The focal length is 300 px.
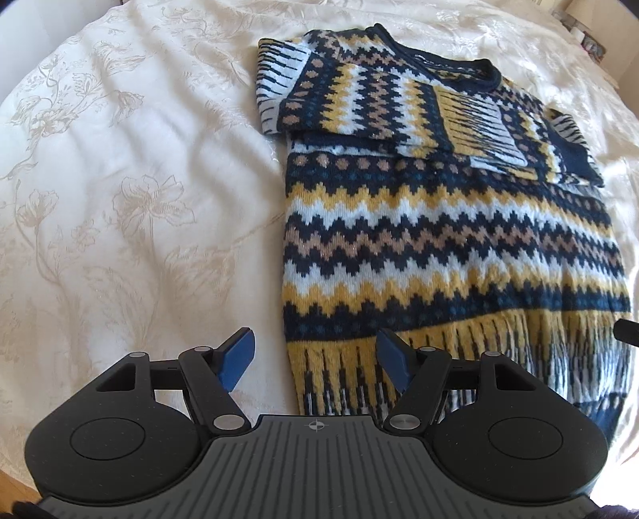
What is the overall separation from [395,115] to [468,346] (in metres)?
0.188

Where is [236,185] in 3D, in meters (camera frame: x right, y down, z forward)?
(-0.058, -0.055, 0.194)

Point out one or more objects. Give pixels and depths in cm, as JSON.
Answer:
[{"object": "cream floral bedspread", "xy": [119, 199], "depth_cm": 18.0}, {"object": "knitted sweater", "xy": [447, 239], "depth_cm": 19.4}]

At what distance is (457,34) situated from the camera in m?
0.329

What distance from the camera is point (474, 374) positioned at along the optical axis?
0.081 m

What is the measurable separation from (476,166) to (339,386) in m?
0.200

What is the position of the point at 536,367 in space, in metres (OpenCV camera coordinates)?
(0.158, 0.075, 0.166)

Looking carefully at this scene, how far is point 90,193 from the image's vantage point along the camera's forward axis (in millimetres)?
179

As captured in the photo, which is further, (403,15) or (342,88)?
(403,15)

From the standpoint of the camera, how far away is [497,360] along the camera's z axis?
8.2 cm

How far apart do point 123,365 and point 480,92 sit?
0.393 m

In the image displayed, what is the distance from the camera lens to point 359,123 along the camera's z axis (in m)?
0.212

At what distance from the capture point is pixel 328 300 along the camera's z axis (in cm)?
17.5

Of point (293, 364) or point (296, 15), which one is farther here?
point (296, 15)

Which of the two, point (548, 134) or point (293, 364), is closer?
point (293, 364)

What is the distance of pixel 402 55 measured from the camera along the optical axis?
0.260m

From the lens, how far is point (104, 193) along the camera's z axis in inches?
7.08
